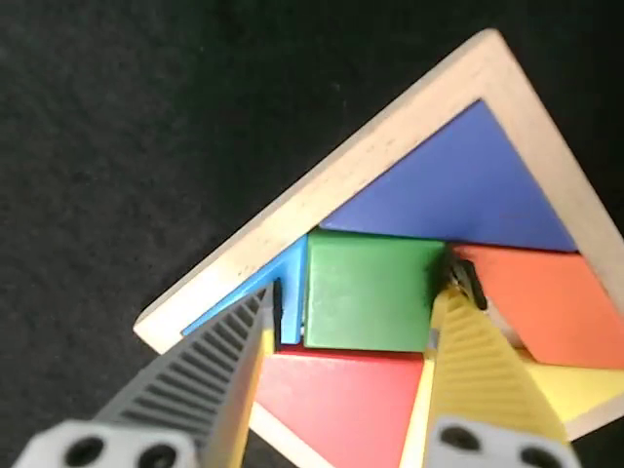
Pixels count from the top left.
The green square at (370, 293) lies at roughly 0.12 meters from the camera.
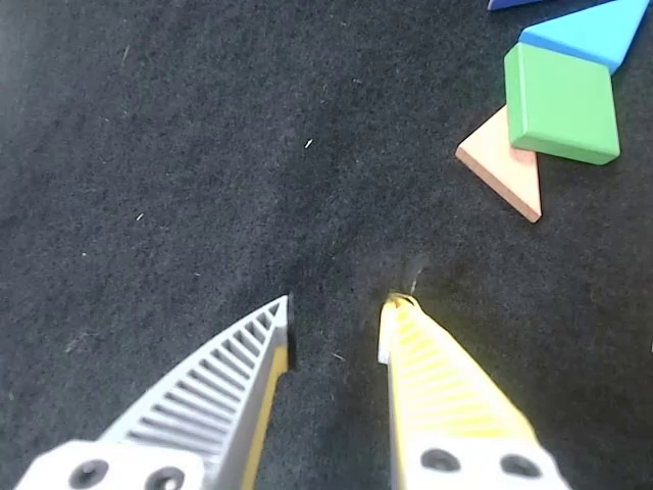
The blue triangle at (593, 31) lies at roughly 0.15 meters from the camera.
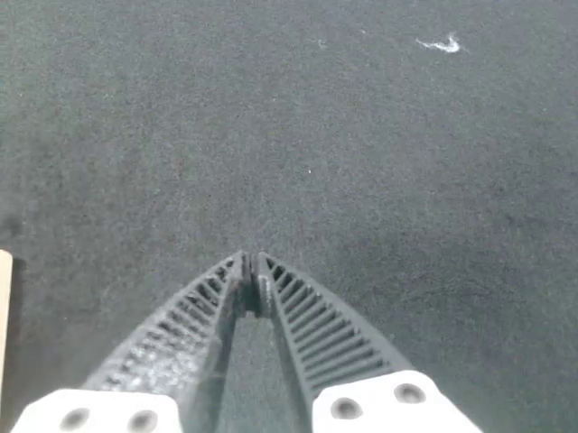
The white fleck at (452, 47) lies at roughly 0.23 meters from the camera.
